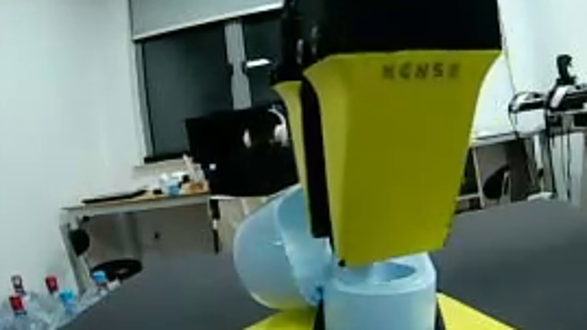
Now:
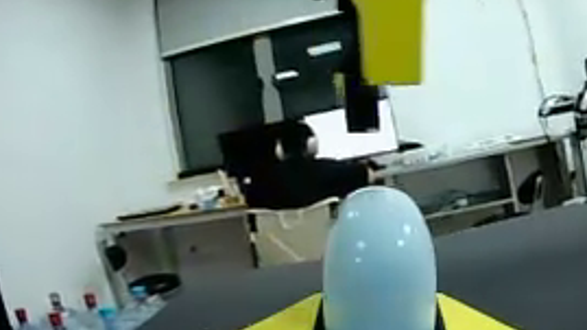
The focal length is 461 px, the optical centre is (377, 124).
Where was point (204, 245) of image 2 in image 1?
[166, 231]
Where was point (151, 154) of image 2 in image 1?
[118, 137]
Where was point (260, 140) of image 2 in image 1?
[228, 127]
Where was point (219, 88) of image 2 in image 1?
[188, 73]
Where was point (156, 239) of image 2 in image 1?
[119, 223]
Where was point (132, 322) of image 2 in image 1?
[92, 307]
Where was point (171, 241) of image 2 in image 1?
[134, 226]
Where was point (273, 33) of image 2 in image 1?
[246, 19]
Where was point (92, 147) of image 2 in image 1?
[59, 129]
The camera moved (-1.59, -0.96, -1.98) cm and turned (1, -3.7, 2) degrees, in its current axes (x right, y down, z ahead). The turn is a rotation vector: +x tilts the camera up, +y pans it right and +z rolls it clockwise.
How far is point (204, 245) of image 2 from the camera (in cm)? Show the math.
In image 1: (166, 231)
Lens distortion: too large to triangulate
Depth by eye ≈ 270.2 cm
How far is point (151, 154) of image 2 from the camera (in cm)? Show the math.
In image 1: (118, 137)
Lens distortion: too large to triangulate
Depth by eye ≈ 290.9 cm
